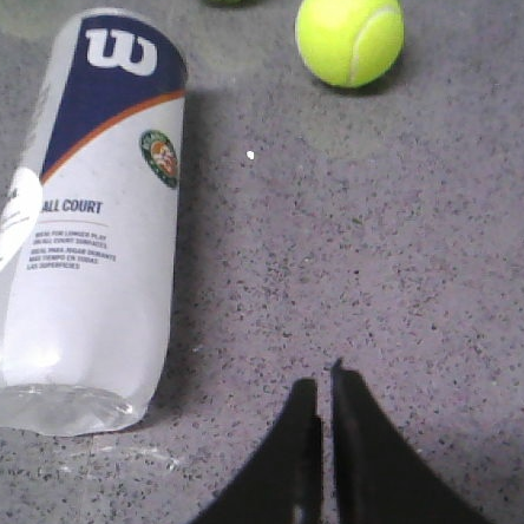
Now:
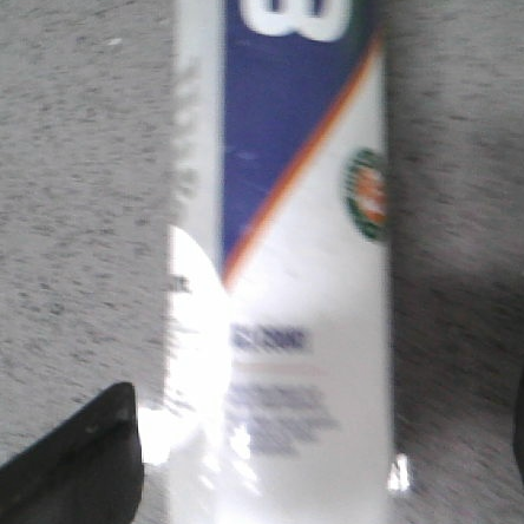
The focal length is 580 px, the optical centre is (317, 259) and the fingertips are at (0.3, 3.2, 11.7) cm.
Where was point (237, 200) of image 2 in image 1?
[60, 137]
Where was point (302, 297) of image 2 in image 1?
[98, 185]
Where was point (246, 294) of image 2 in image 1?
[56, 182]
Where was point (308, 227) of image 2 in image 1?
[111, 151]
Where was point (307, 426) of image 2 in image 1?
[88, 253]
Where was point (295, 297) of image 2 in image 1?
[93, 185]
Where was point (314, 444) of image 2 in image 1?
[92, 263]
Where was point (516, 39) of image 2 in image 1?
[284, 137]
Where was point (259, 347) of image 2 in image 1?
[59, 209]
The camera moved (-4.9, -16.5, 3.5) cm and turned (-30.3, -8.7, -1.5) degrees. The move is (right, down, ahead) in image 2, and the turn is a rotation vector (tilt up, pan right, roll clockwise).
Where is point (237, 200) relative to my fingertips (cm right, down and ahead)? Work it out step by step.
Match in image 1: (60, 137)
Lens distortion: small
With the camera's turn undone = (60, 137) rotated by (30.3, 8.7, 1.5) degrees = (109, -251)
Parallax in y = -251 - 200 = -451 px
Pixels from centre = -251 - 259 = -510 px
Depth = (focal length × move down - pixels from centre × move ahead) / parallax = (580 × (-16.5) - (-510) × 3.5) / (-451) = (-9570 - (-1785)) / (-451) = -7785 / (-451) = 17.3 cm
Right of the camera = (x - centre x) × depth / focal length = (237 - 317) × 17.3 / 580 = -2.4 cm
Down from the camera = (y - centre y) × depth / focal length = (200 - 259) × 17.3 / 580 = -1.8 cm
Offset = (right, down, depth) - fingertips = (-2.4, -1.8, 17.3) - (0.3, 3.2, 11.7) = (-2.7, -5.0, 5.6) cm
Would closing now pinch that exact spot? no
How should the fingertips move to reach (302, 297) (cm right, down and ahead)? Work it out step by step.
Match in image 1: (98, 185)
Lens distortion: small
With the camera's turn undone = (98, 185) rotated by (30.3, 8.7, 1.5) degrees = (162, -179)
Parallax in y = -179 - 297 = -476 px
Pixels from centre = -179 - 259 = -438 px
Depth = (focal length × move down - pixels from centre × move ahead) / parallax = (580 × (-16.5) - (-438) × 3.5) / (-476) = (-9570 - (-1533)) / (-476) = -8037 / (-476) = 16.9 cm
Right of the camera = (x - centre x) × depth / focal length = (302 - 317) × 16.9 / 580 = -0.4 cm
Down from the camera = (y - centre y) × depth / focal length = (297 - 259) × 16.9 / 580 = 1.1 cm
Offset = (right, down, depth) - fingertips = (-0.4, 1.1, 16.9) - (0.3, 3.2, 11.7) = (-0.7, -2.1, 5.2) cm
Would closing now pinch that exact spot? no
